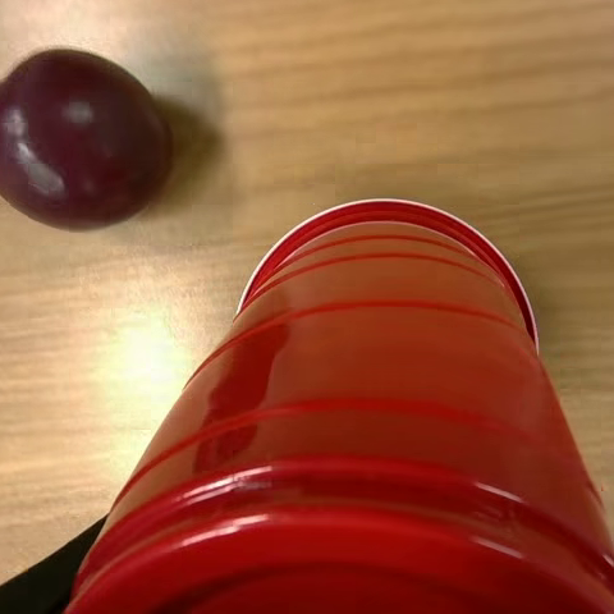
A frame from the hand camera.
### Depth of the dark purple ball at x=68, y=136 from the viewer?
About 13.5 centimeters from the camera.

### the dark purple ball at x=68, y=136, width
Approximately 5.3 centimeters.

